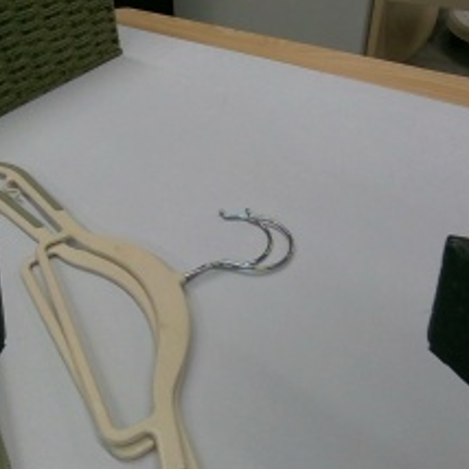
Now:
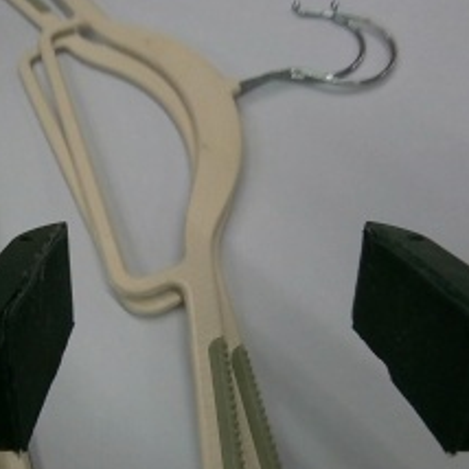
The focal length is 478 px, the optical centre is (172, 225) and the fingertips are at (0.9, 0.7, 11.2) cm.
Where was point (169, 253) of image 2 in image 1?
[143, 408]
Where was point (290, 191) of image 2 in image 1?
[229, 354]
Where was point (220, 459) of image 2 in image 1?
out of view
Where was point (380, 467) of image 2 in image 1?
out of view
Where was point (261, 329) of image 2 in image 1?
[215, 465]
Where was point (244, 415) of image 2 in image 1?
out of view
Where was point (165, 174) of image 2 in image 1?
[136, 347]
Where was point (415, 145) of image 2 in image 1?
[314, 311]
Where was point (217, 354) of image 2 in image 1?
out of view
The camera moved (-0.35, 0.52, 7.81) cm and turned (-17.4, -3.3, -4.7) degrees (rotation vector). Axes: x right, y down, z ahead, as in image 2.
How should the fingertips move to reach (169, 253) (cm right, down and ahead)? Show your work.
Match in image 1: (143, 408)
Lens distortion: small
Without the rotation = (143, 408) rotated by (17.4, 3.3, 4.7) degrees = (164, 253)
Parallax in x = 164 - 169 = -5 px, too small to triangulate
Depth by eye ≈ 17.5 cm
Right of the camera = (x - centre x) × depth / focal length = (169 - 172) × 17.5 / 478 = -0.1 cm
Down from the camera = (y - centre y) × depth / focal length = (253 - 225) × 17.5 / 478 = 1.0 cm
Offset = (right, down, depth) - fingertips = (-0.1, 1.0, 17.5) - (0.9, 0.7, 11.2) = (-1.0, 0.3, 6.3) cm
If I closed now, would that point be between the fingertips? no
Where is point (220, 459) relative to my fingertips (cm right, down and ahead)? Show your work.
Match in image 1: out of view, so can't triangulate
Depth by eye ≈ 13.4 cm
Right of the camera = (x - centre x) × depth / focal length = (220 - 172) × 13.4 / 478 = 1.3 cm
Down from the camera = (y - centre y) × depth / focal length = (459 - 225) × 13.4 / 478 = 6.6 cm
Offset = (right, down, depth) - fingertips = (1.3, 6.6, 13.4) - (0.9, 0.7, 11.2) = (0.4, 5.9, 2.2) cm
If I closed now, would that point be between the fingertips? no
